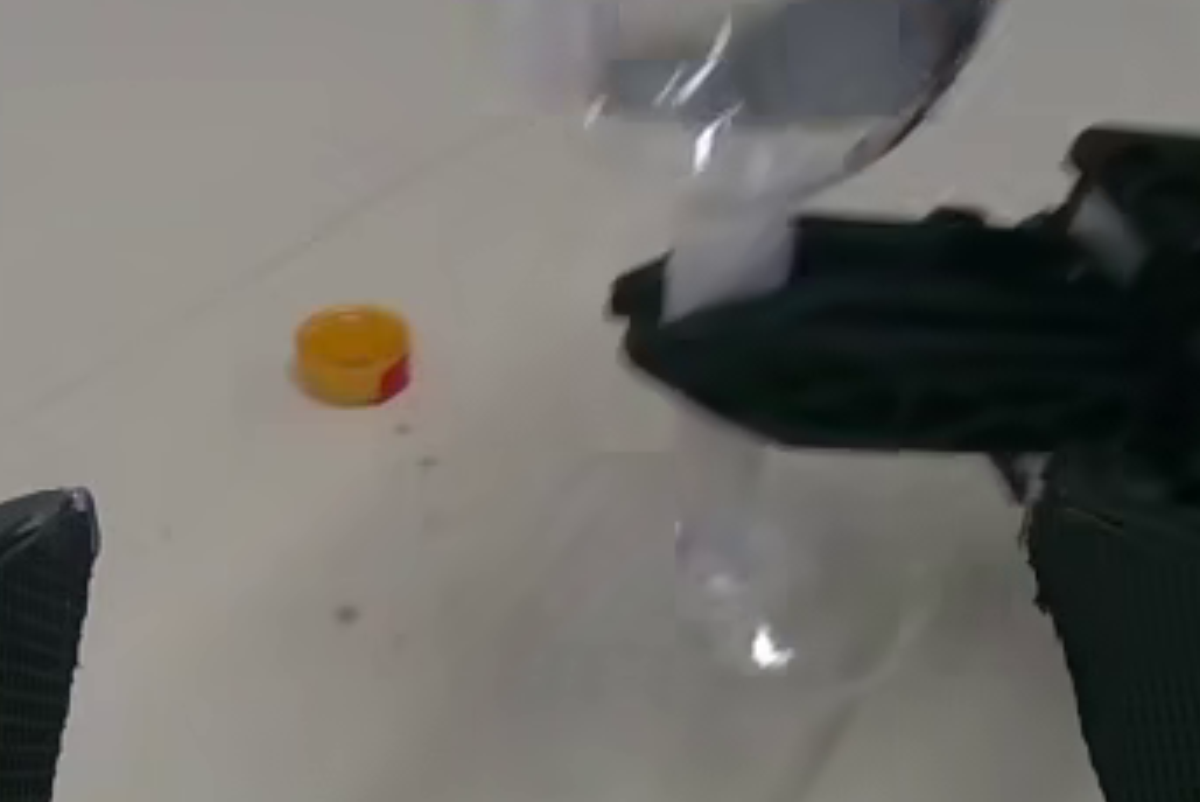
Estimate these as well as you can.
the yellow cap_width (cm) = 3
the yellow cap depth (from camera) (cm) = 35
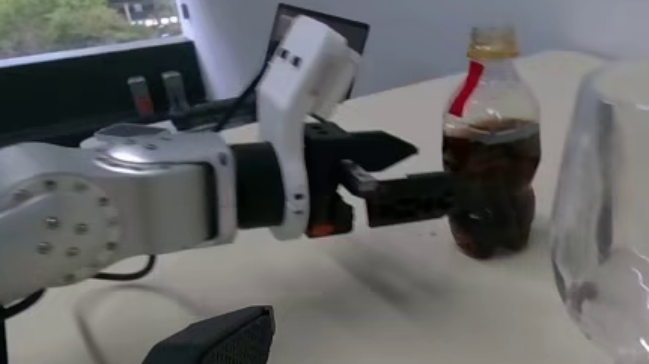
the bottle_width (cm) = 6
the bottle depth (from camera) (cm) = 36
